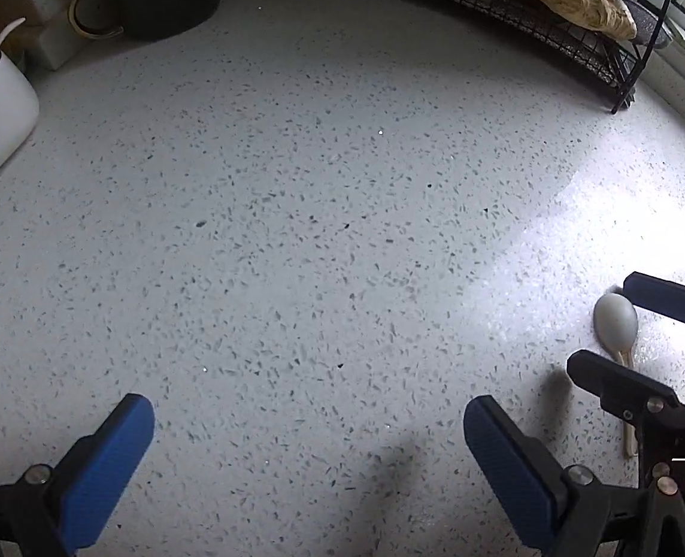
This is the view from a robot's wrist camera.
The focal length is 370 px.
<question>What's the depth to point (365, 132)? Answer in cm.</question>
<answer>It's 18.0 centimetres away.</answer>
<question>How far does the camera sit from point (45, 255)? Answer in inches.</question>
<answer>It's roughly 5.6 inches from the lens.</answer>
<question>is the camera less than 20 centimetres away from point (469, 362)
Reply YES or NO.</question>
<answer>YES.</answer>
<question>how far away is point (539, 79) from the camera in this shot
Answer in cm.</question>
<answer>Its depth is about 22.2 centimetres.</answer>
